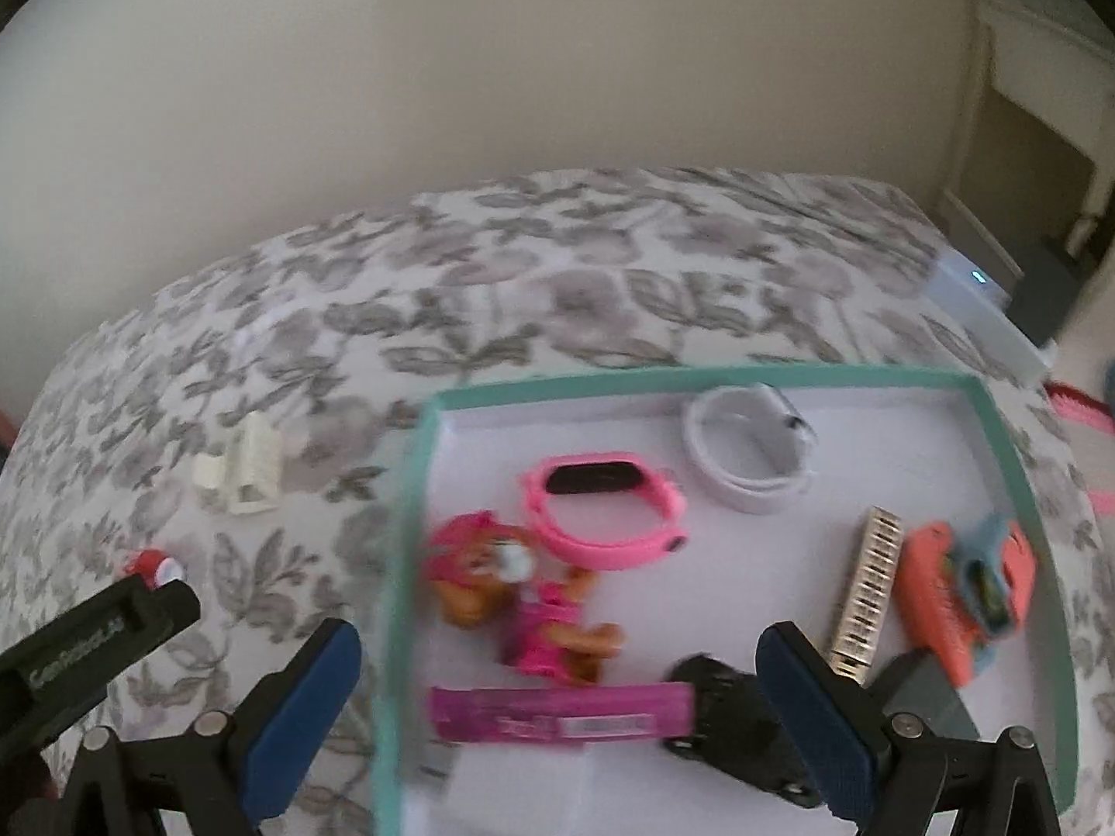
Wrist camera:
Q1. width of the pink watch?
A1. About 6.2 cm

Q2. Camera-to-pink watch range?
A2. About 19.5 cm

